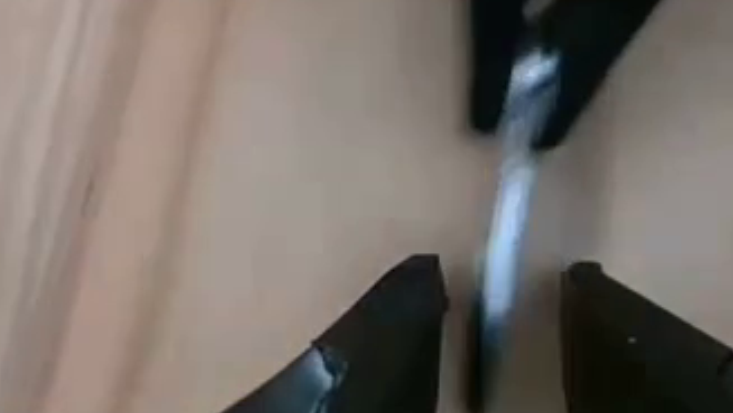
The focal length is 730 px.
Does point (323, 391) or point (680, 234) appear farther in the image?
point (680, 234)

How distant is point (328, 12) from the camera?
0.118 metres

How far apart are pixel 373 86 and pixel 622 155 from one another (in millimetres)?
41

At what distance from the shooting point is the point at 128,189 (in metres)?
0.116

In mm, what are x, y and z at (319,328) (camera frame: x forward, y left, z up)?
(111, 7, -18)

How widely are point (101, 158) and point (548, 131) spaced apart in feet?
0.230

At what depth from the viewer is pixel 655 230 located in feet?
0.361

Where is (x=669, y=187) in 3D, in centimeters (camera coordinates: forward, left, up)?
(11.1, -4.8, 0.3)

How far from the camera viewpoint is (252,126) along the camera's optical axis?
0.381ft

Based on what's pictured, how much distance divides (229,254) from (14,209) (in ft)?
0.112

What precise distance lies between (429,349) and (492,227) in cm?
3.2

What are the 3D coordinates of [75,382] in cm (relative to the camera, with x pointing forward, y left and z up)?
(11.3, 4.3, -2.6)

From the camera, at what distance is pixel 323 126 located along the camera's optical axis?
0.115 m

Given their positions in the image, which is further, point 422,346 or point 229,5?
point 229,5

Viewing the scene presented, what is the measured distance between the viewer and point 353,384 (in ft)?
0.219

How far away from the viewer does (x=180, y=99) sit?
11.7cm

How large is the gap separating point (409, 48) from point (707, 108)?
50 millimetres

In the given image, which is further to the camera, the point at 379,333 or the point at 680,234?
the point at 680,234

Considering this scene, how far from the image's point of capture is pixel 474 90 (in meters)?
0.111

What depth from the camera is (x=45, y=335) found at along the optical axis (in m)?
0.114

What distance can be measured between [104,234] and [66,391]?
0.023m
